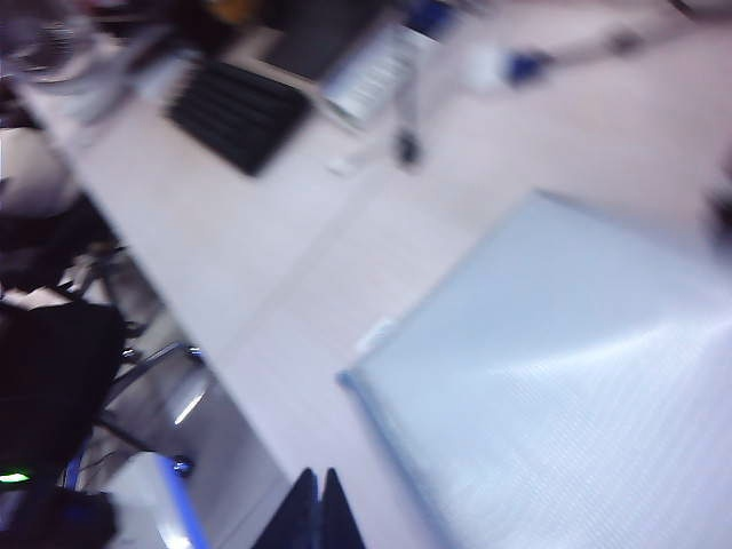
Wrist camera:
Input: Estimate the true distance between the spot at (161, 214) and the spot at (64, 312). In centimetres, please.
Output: 98.6 cm or so.
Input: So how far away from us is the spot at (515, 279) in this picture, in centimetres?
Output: It's about 42.0 cm away.
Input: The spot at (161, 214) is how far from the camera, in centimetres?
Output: 80.1 cm, roughly.
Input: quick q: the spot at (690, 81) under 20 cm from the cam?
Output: nope
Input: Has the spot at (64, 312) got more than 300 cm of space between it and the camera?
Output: nope
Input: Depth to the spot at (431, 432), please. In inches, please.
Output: Roughly 15.3 in from the viewpoint.
